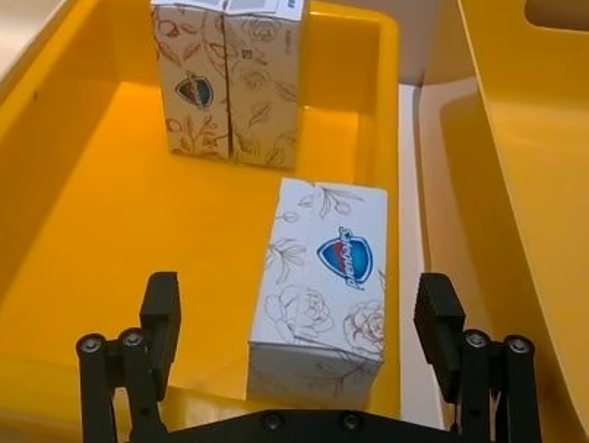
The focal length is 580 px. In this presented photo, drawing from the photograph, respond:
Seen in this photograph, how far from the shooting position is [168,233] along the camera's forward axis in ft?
0.97

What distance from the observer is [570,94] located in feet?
1.23

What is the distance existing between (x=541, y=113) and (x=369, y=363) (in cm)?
28.9

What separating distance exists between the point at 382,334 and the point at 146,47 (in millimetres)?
256

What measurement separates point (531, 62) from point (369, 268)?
0.26 m

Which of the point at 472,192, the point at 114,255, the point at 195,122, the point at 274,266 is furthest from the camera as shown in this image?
the point at 195,122

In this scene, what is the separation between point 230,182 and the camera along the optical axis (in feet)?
1.05

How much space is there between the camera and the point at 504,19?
34.0 centimetres

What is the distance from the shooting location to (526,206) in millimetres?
336

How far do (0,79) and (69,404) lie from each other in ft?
0.51

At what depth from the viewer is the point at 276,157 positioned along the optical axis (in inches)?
12.50

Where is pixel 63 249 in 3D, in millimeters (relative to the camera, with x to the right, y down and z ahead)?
(-116, 14, 285)

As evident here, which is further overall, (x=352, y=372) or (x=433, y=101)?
(x=433, y=101)

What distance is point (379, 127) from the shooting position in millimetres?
259

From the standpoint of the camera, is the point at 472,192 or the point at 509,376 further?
the point at 472,192

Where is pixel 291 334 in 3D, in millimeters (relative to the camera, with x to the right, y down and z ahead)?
(-1, 29, 153)

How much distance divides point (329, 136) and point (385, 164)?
110 mm

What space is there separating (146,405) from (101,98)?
0.822ft

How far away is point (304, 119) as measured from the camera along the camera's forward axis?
1.176 feet

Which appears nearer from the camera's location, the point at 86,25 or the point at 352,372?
the point at 352,372

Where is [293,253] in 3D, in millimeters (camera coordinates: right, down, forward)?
(-1, 9, 170)

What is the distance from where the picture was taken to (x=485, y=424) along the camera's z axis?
0.447 feet

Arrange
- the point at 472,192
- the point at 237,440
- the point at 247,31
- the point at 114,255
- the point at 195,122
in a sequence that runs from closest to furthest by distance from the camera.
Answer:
1. the point at 237,440
2. the point at 472,192
3. the point at 247,31
4. the point at 114,255
5. the point at 195,122
